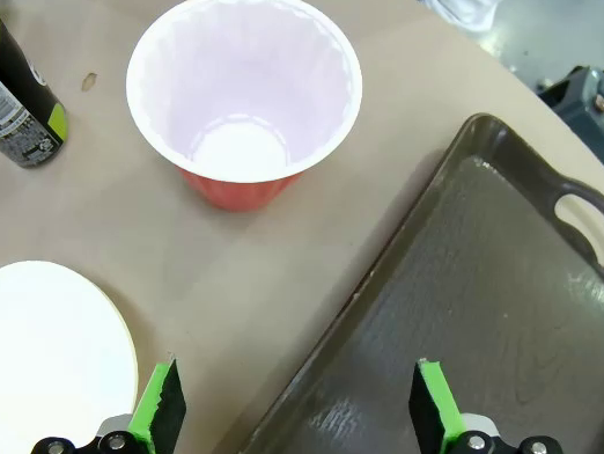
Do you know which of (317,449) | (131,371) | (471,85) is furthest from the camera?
(471,85)

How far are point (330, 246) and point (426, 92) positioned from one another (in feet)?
0.473

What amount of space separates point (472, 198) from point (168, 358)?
229mm

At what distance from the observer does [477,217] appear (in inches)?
10.99

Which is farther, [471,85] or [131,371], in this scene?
[471,85]

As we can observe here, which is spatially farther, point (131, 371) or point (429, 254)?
point (429, 254)

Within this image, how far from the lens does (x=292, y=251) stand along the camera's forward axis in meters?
0.257

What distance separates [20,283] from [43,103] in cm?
10.4

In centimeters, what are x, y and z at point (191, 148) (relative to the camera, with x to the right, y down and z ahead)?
(-6.8, -4.9, 25.3)

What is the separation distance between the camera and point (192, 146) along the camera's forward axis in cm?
25.4

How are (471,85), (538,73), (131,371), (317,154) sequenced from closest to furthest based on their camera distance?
(317,154) → (131,371) → (471,85) → (538,73)

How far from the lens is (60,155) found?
0.246 meters

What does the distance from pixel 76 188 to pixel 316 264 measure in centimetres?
16.2

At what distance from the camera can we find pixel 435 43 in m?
0.314

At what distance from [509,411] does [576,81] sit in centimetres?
119.4

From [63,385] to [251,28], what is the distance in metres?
0.199

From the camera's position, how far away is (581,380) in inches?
10.48

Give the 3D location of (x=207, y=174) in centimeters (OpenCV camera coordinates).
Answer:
(-3.4, -1.9, 14.9)

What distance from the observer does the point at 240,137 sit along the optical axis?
0.264 meters

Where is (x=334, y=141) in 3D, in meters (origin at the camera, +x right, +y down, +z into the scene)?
(0.013, -0.033, 0.159)

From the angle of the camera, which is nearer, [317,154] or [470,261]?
[317,154]

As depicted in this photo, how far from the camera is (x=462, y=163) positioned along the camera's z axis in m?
0.286

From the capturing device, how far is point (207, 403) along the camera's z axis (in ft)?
0.750
